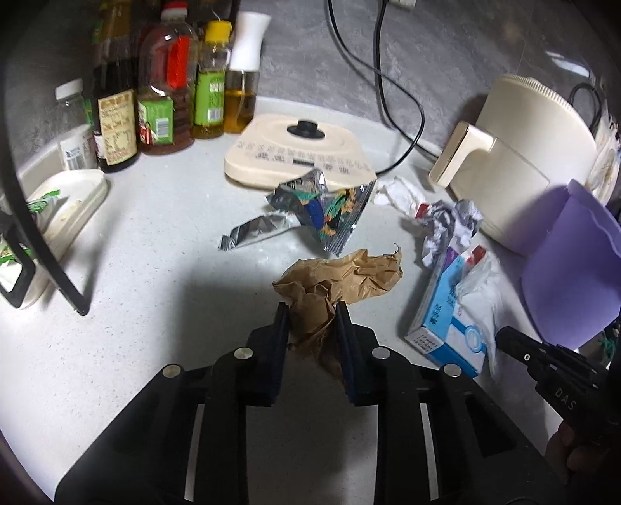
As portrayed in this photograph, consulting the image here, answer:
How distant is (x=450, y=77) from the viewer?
298 millimetres

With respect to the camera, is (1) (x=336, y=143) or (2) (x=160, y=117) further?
(1) (x=336, y=143)

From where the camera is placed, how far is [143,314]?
0.403 feet

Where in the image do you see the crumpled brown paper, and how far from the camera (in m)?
(341, 280), 0.137 m

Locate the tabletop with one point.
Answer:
(155, 369)

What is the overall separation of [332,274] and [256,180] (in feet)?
0.452

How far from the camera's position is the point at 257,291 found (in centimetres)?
15.7

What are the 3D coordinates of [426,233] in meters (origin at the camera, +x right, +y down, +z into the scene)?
(0.136, -0.019, 0.255)

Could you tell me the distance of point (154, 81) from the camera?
188 millimetres

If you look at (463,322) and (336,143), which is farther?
(336,143)

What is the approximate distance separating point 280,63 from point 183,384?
0.448 m

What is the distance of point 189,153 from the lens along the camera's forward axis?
0.899 feet

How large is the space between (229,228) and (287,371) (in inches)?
4.88

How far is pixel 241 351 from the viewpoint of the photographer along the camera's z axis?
0.078 meters

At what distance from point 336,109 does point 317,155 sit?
0.186 metres

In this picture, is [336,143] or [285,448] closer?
[285,448]

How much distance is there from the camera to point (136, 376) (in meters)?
0.095

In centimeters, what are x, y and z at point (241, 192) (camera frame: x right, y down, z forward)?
(-6.9, -5.8, 23.1)

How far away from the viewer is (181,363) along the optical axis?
111 millimetres
